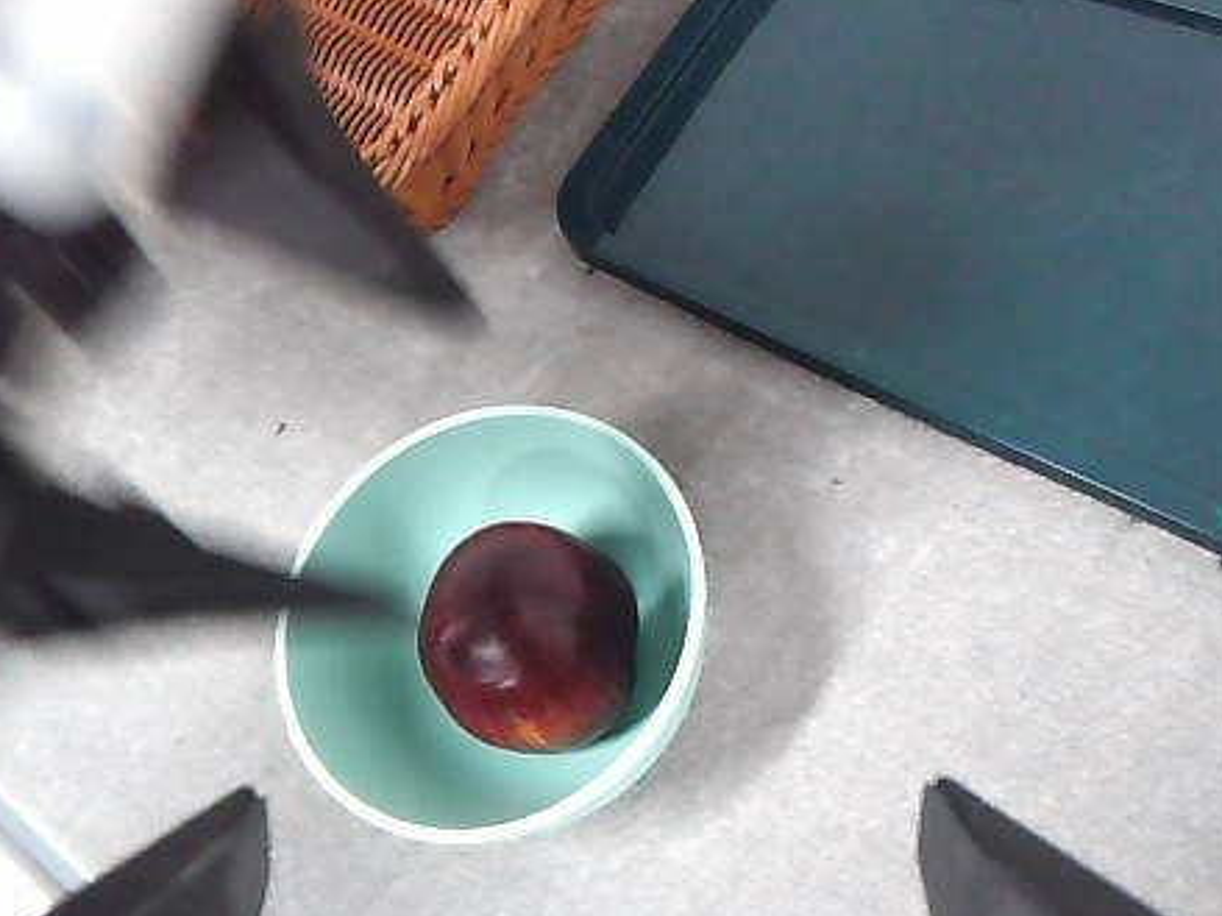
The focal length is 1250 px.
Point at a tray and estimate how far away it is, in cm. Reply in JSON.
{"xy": [1045, 193], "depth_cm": 38.1}
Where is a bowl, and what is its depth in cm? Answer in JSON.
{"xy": [343, 697], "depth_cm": 33.5}
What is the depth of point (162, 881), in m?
0.100
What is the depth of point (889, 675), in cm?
34.2
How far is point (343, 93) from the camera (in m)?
0.483
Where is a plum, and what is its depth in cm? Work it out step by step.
Pixel: (530, 636)
Edges: (527, 524), (527, 750)
Size in the image = 750 - 524 = 226 px
Physical size: about 5.7 cm
Distance = focal length * physical size / size in the image = 1250 * 5.7 / 226 = 31.5 cm
